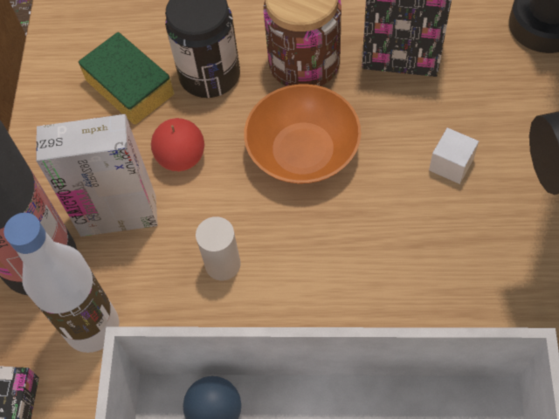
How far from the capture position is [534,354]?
0.78 meters

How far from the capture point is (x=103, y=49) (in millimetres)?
1018

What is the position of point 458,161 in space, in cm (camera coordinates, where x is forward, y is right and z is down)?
(91.9, 19.5, -5.2)

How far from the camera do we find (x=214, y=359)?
812mm

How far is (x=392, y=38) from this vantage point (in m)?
0.97

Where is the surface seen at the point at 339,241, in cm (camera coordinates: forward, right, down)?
(92.4, 6.6, 3.5)

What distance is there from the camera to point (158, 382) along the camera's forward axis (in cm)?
85.6

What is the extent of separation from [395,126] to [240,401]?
0.38 metres

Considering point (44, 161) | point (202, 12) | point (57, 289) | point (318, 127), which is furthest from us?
point (318, 127)

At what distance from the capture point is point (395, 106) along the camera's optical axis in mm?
1003

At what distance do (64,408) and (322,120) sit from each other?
0.43 m

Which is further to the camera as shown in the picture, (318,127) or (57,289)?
(318,127)

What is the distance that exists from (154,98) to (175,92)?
0.04 metres

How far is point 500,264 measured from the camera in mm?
902

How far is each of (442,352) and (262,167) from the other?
28.8 cm

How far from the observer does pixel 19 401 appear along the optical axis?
2.688 feet

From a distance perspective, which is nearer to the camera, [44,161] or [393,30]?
[44,161]
